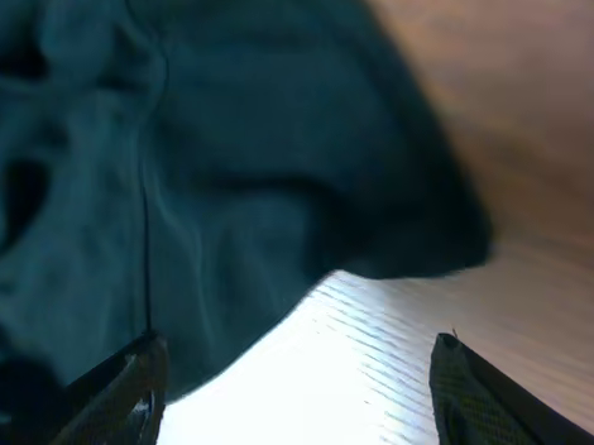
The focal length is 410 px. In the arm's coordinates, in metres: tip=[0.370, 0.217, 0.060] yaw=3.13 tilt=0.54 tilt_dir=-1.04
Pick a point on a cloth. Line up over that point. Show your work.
Cloth: at (215, 154)
Where the gripper would land: (352, 309)
Error right in the image: about -0.060 m
Error up in the image: about 0.063 m
Image right, in the arm's axes = (cos(yaw), sin(yaw)) = (cos(3.13), sin(3.13)) = (-1.000, 0.012)
Image up, in the arm's axes = (-sin(yaw), cos(yaw)) = (-0.012, -1.000)
Move = error right * image right + error up * image up = -0.060 * (-1.000, 0.012) + 0.063 * (-0.012, -1.000) = (0.059, -0.064) m
Goal = tip + move = (0.370, 0.217) + (0.059, -0.064) = (0.429, 0.153) m
Length of the move = sqrt(0.059^2 + (-0.064)^2) = 0.087 m
Lined up before the move (within 0.02 m)? 0.087 >= 0.02, so no
